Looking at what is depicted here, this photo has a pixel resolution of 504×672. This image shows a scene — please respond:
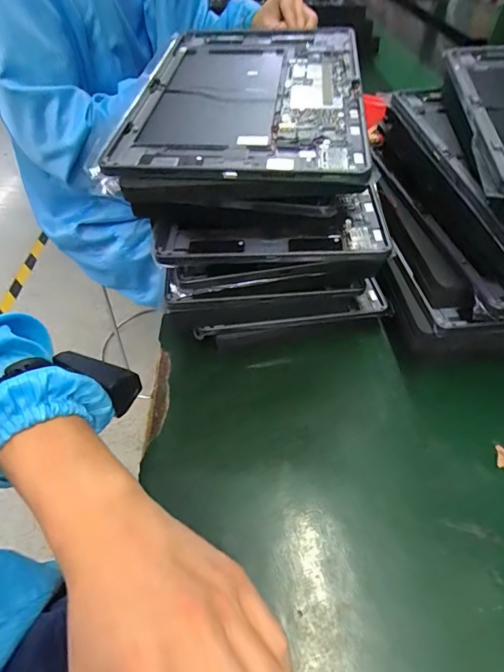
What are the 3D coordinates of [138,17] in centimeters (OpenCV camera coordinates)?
(-18.3, -51.5, 66.8)

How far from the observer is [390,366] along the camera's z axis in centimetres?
34.8

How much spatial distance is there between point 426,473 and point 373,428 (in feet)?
0.16

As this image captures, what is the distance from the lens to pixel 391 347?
0.36 metres

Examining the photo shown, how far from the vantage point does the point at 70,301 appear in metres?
1.47

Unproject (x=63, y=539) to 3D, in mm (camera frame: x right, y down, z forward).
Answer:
(-95, 102, 208)

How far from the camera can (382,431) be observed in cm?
31.5

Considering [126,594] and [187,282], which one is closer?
[126,594]

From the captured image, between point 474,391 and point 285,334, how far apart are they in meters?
0.16

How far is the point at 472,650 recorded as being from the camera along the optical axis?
221 millimetres

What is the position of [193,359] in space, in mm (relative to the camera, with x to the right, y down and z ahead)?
(-52, 21, 369)

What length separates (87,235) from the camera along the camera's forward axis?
2.445ft

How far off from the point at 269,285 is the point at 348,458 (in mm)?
143

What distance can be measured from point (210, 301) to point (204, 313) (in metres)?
0.02

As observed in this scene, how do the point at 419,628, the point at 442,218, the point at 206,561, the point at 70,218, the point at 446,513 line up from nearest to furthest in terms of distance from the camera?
the point at 206,561 < the point at 419,628 < the point at 446,513 < the point at 442,218 < the point at 70,218

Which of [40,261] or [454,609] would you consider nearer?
[454,609]

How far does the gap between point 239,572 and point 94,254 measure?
706 millimetres

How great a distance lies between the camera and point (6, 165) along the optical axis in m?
2.15

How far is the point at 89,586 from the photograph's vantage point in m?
0.19

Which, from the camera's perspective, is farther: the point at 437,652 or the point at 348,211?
the point at 348,211

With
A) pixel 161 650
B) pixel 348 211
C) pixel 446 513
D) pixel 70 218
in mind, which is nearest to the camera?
pixel 161 650

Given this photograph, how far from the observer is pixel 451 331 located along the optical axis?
307mm

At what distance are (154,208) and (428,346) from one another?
0.24m
